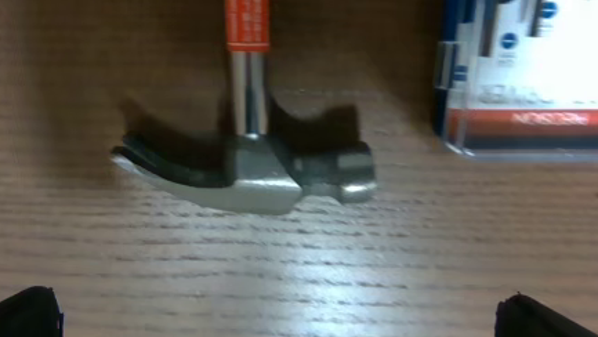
range the spot at [514, 149] to the spot at [169, 72] (meters) = 0.097
the spot at [361, 292] depth beyond the spot at [171, 158] (meters) = 0.020
est. distance the spot at [561, 113] to the spot at [171, 158] (meters) = 0.108
depth of the spot at [514, 149] (meters) = 0.127
distance camera to the spot at [169, 72] (meters) = 0.116
